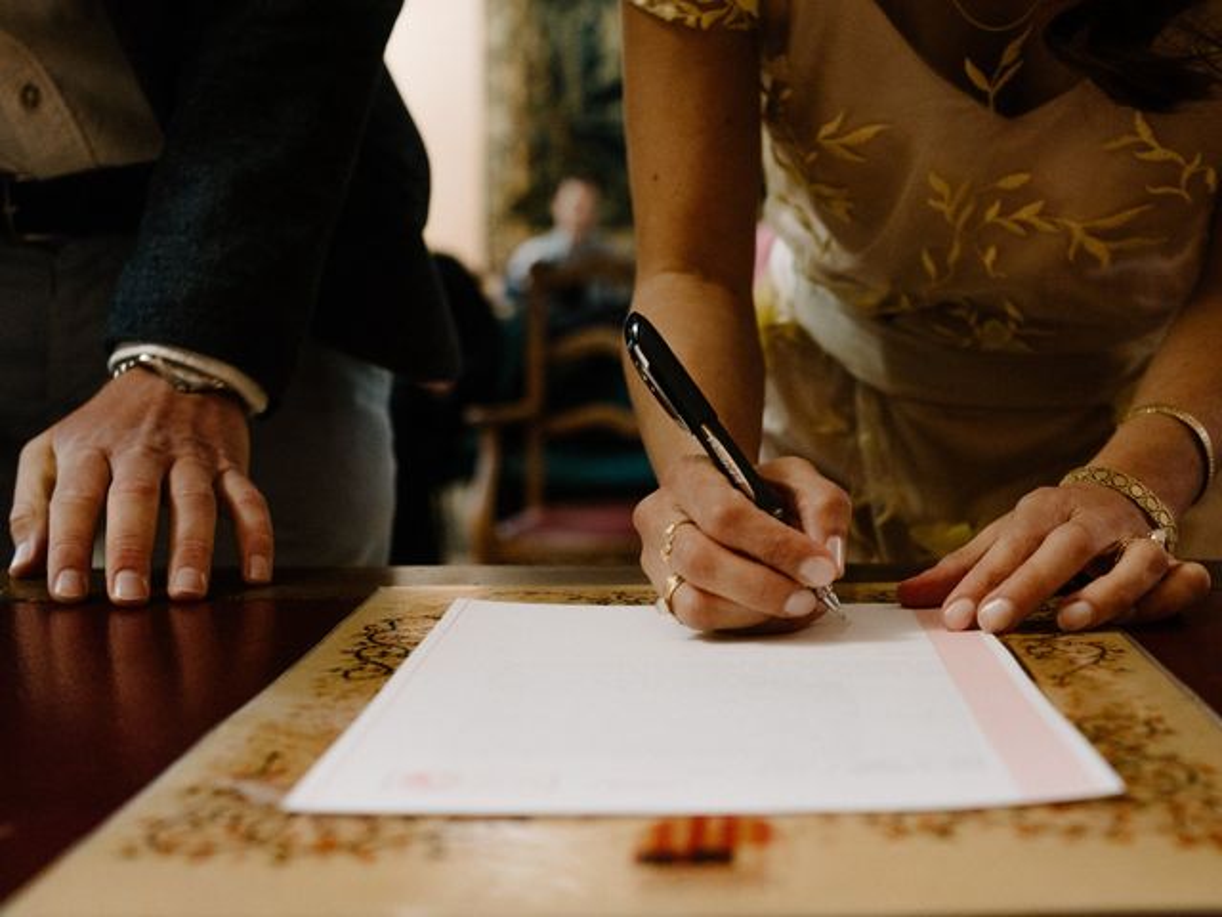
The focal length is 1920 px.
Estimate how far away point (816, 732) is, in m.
0.568
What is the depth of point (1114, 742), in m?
0.561
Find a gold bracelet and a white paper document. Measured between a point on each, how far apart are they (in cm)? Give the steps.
Gold bracelet: at (1133, 495), depth ≈ 72.7 cm
White paper document: at (697, 721), depth ≈ 57.8 cm
Offset across the image ≈ 18.3 cm
Depth offset = 72.7 - 57.8 = 14.9 cm
Distance = √(offset across the image² + depth offset²) = √(18.3² + 14.9²) = 23.6 cm
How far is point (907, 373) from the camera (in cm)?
97.4
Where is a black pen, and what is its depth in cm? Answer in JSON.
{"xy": [701, 423], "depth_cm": 70.4}
